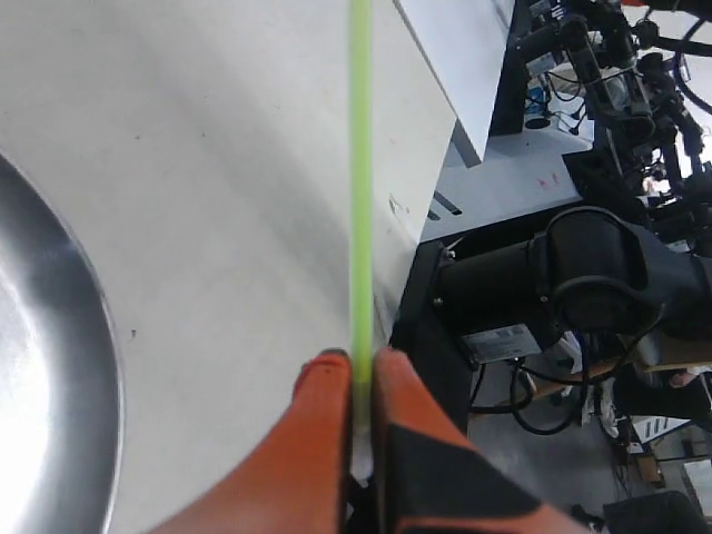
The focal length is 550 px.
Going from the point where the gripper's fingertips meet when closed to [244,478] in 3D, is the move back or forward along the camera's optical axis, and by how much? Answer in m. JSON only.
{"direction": "back", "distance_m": 0.050}

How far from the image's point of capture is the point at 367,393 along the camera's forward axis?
0.340 feet

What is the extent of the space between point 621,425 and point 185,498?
10.793ft

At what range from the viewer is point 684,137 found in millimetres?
1490

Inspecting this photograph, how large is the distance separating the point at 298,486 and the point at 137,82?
0.282 meters

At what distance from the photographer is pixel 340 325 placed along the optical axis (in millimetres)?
384

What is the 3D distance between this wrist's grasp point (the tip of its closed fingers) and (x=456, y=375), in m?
0.371

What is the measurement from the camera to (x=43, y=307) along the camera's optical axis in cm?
21.4

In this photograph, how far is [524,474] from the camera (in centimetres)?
211.3

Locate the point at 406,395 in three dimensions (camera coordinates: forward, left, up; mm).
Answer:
(93, -9, -26)

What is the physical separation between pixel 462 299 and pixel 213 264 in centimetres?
23.1

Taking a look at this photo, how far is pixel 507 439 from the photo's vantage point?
6.868 ft

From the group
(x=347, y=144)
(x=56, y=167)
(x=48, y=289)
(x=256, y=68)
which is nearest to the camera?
(x=48, y=289)

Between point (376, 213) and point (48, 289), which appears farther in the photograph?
point (376, 213)

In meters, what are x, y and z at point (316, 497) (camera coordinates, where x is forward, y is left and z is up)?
(0.065, 0.004, -0.030)

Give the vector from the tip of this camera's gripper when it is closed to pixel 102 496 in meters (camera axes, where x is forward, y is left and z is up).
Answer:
(0.087, 0.095, -0.063)

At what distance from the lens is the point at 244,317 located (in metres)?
0.309

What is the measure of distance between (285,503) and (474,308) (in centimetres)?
40.4

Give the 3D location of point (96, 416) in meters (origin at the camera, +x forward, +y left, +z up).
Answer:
(0.215, 0.100, -0.068)

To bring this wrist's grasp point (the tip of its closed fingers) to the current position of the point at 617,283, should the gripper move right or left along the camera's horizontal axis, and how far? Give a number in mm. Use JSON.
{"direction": "right", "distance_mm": 188}

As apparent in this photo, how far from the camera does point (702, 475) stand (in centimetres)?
334.9

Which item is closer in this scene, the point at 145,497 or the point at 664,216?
the point at 145,497

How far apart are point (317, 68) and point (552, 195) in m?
0.986

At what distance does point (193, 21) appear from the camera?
357 mm

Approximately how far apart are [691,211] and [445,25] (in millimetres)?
808

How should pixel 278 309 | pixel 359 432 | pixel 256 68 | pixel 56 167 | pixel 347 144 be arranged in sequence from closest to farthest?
pixel 359 432
pixel 56 167
pixel 278 309
pixel 256 68
pixel 347 144

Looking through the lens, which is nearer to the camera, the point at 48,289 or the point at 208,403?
the point at 48,289
